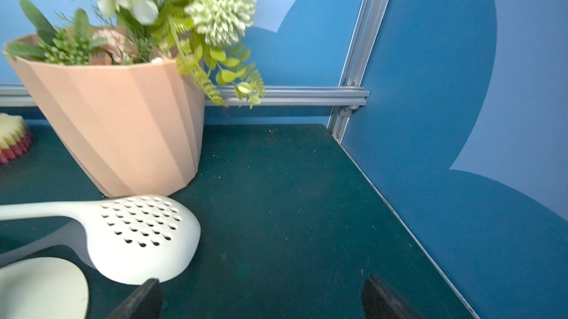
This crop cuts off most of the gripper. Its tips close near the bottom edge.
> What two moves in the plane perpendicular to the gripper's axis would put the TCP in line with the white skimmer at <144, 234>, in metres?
Left: 0.116 m, then down: 0.067 m.
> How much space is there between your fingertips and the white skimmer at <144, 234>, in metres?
0.170 m.
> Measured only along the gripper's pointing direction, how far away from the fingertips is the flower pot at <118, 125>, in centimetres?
15.9 cm.
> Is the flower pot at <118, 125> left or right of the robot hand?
Left.
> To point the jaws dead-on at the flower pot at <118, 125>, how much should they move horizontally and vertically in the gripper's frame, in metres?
Left: 0.149 m, then up: 0.022 m.
